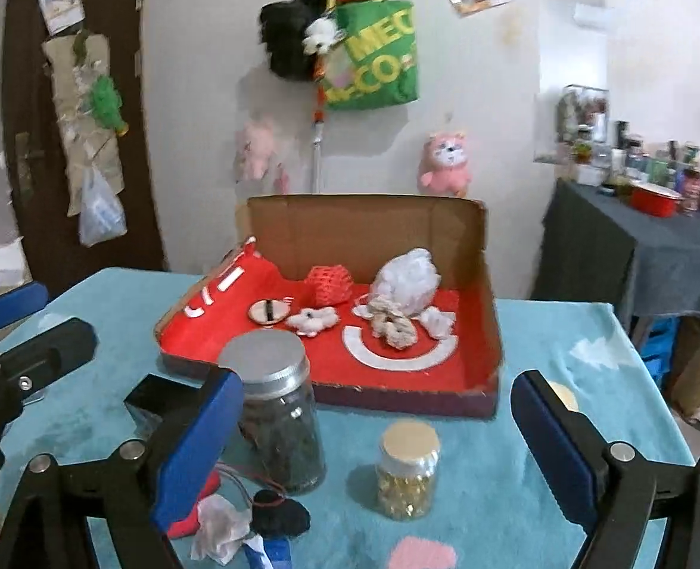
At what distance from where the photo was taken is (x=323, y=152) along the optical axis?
137.8cm

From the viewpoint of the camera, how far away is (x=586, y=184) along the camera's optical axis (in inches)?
42.35

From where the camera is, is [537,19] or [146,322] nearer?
[146,322]

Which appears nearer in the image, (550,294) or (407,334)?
(407,334)

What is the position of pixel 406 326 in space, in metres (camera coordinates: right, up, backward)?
(0.063, -0.047, -0.409)

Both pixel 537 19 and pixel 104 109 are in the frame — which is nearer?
pixel 537 19

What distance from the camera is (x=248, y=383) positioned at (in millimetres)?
200

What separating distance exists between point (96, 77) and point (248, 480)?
1.66 metres

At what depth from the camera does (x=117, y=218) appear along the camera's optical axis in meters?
1.26

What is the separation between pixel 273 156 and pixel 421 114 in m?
0.62

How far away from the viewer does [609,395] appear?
1.003 ft

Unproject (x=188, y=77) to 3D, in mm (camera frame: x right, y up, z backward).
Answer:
(-749, 922, -1360)

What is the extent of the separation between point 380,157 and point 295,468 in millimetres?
1262

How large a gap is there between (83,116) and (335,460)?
5.181ft

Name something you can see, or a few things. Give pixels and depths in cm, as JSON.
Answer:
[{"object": "round puff", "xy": [268, 310], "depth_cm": 48.7}, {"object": "white fluffy ball", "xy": [408, 280], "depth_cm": 45.6}, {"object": "tabletop", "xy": [557, 346], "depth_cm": 39.5}]

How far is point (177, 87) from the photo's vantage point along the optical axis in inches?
54.77

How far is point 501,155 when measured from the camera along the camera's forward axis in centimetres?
121.1

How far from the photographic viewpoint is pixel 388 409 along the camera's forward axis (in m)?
0.33
